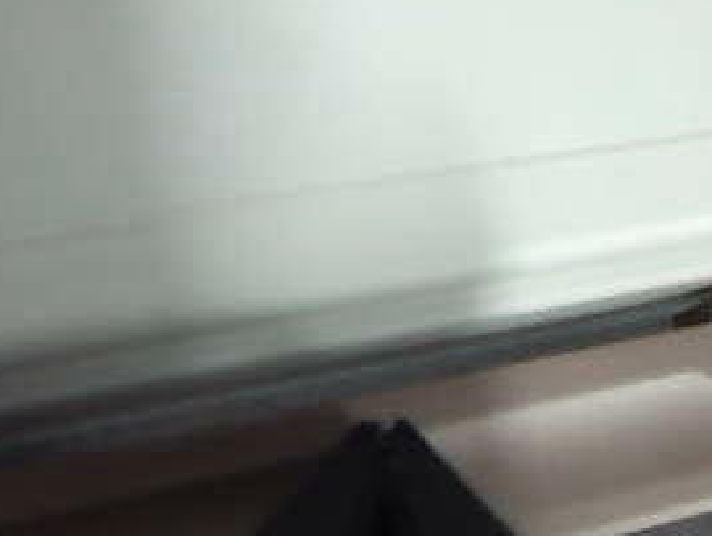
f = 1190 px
From the lens, the beige bar handle seen at (626,442) is about 14 centimeters away.
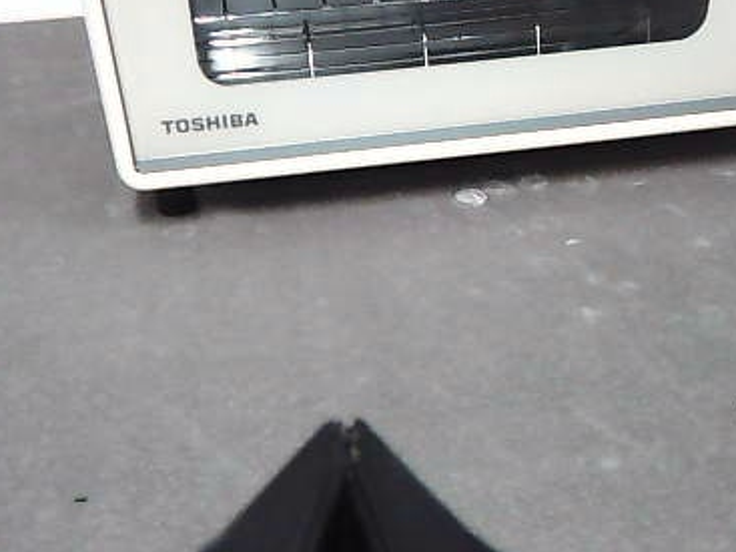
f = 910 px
From the lens, the oven seen at (470,83) is about 40 centimeters away.
